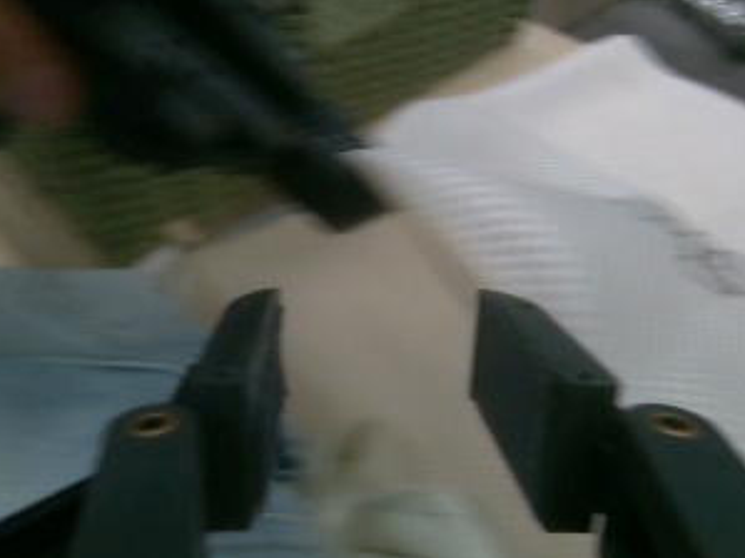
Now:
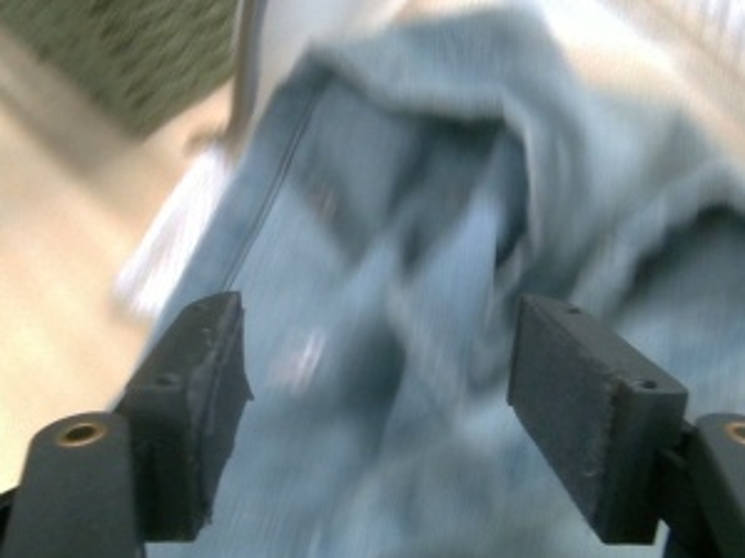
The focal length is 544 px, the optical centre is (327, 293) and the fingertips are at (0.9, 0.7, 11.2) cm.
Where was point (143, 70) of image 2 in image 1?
[125, 216]
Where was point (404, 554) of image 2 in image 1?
out of view
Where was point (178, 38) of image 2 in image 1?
[152, 196]
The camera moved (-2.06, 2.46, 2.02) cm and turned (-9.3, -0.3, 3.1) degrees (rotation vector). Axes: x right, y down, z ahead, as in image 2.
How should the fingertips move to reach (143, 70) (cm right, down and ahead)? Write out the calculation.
In image 1: (125, 216)
Lens distortion: small
Without the rotation = (125, 216) rotated by (9.3, 0.3, -3.1) degrees = (115, 135)
Disparity in y = 135 - 70 = 65 px
Pixels from centre = 135 - 293 = -158 px
Depth = (focal length * move down - pixels from centre * move ahead) / disparity = (544 * 2.46 - (-158) * 2.02) / 65 = (1338.24 - (-319.16)) / 65 = 1657.4 / 65 = 25.5 cm
Right of the camera = (x - centre x) * depth / focal length = (143 - 327) * 25.5 / 544 = -8.6 cm
Down from the camera = (y - centre y) * depth / focal length = (70 - 293) * 25.5 / 544 = -10.5 cm
From the fingertips = (right, down, depth) - fingertips = (-8.6, -10.5, 25.5) - (0.9, 0.7, 11.2) = (-9.5, -11.2, 14.3) cm
Between the fingers? no
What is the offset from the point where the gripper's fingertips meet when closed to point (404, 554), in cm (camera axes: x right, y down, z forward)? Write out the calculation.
In image 1: out of view, so can't triangulate
Estimated depth ~ 15.9 cm
Right of the camera = (x - centre x) * depth / focal length = (404 - 327) * 15.9 / 544 = 2.3 cm
Down from the camera = (y - centre y) * depth / focal length = (554 - 293) * 15.9 / 544 = 7.6 cm
From the fingertips = (right, down, depth) - fingertips = (2.3, 7.6, 15.9) - (0.9, 0.7, 11.2) = (1.4, 6.9, 4.7) cm
Between the fingers? no
